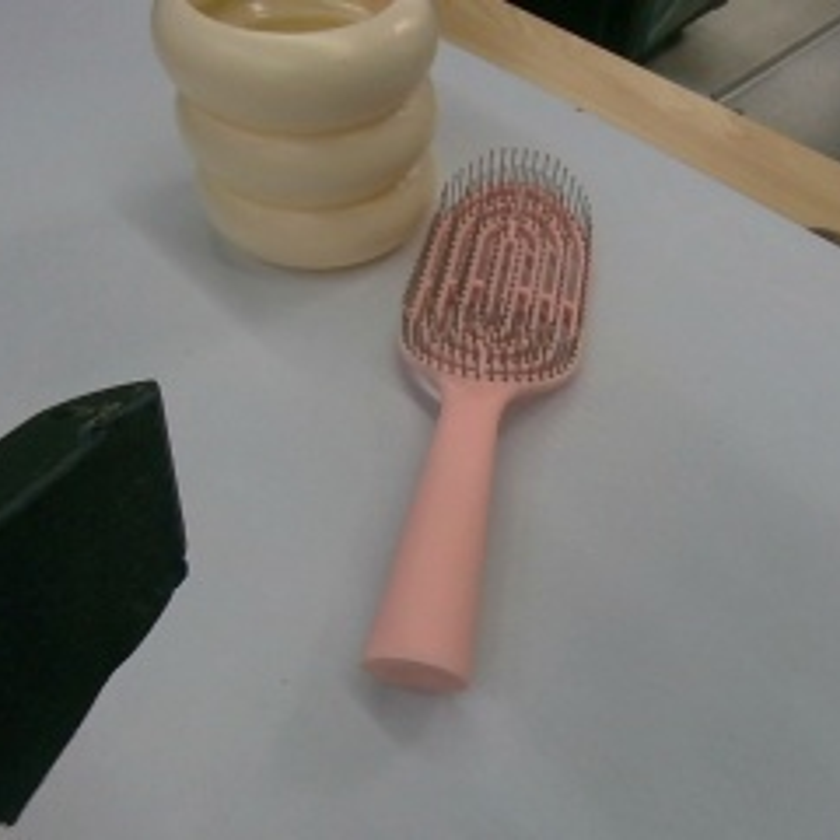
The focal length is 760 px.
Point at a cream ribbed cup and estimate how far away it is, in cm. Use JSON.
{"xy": [295, 75], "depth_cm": 25.1}
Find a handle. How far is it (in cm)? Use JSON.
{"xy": [421, 642], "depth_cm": 20.2}
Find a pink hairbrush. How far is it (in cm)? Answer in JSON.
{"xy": [498, 288], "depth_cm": 30.9}
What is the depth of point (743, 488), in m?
0.273
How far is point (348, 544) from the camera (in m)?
0.248
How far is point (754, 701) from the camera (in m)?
0.227
